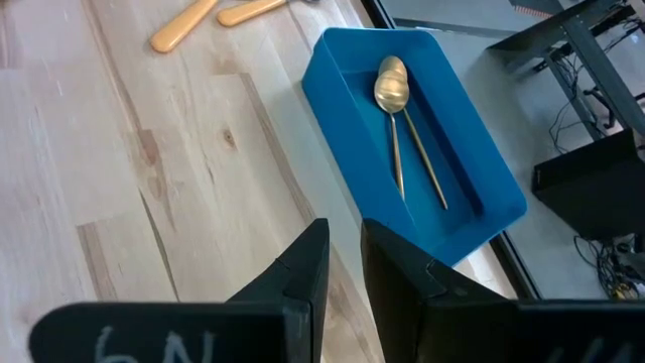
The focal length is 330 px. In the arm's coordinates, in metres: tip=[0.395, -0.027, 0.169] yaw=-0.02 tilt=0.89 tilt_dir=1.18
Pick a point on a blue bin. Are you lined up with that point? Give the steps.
Blue bin: pixel (459, 218)
Where the gripper would land, going straight down: (239, 293)
Gap right in the picture ≈ 0.263 m
Gap up in the picture ≈ 0.105 m
Picture right, in the arm's axes = (cos(yaw), sin(yaw)) = (cos(-0.02), sin(-0.02)) = (1.000, -0.020)
Picture up, in the arm's axes = (-sin(yaw), cos(yaw)) = (0.020, 1.000)
Move = gap right · picture right + gap up · picture up = 0.263 · (1.000, -0.020) + 0.105 · (0.020, 1.000) = (0.265, 0.100) m
New position = tip + move = (0.395, -0.027) + (0.265, 0.100) = (0.660, 0.073) m
Distance to move = √(0.265² + 0.100²) = 0.283 m
Lined up (within 0.02 m)? 0.283 ≥ 0.02, so no
